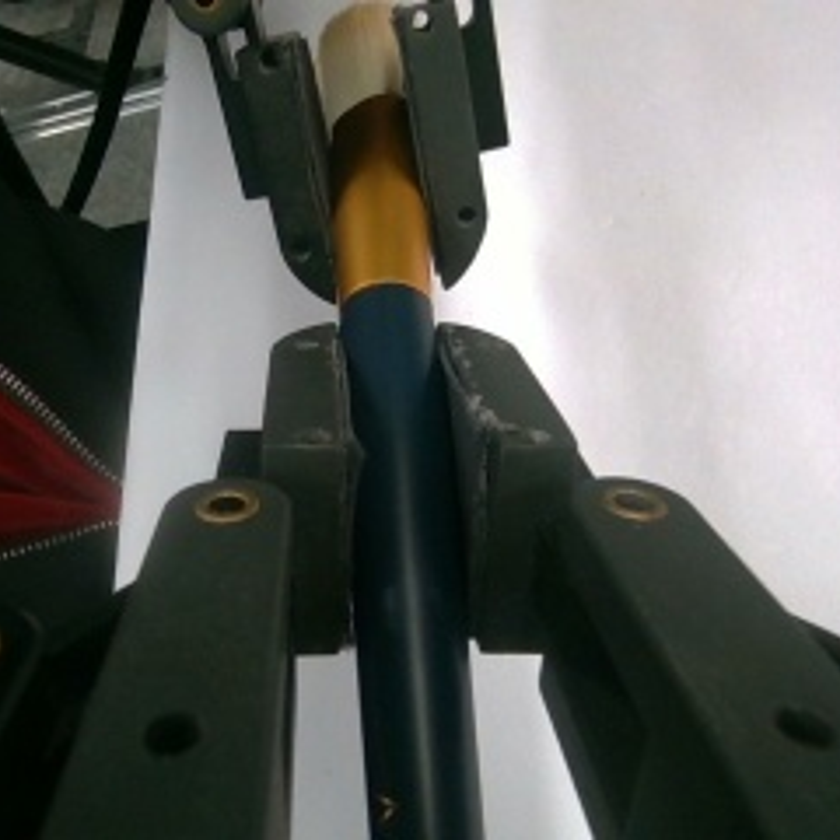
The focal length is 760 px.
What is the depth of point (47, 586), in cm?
22.5
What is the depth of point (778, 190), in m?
0.186
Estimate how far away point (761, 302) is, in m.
0.176
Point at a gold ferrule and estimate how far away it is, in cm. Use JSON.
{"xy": [379, 218], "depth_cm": 10.6}
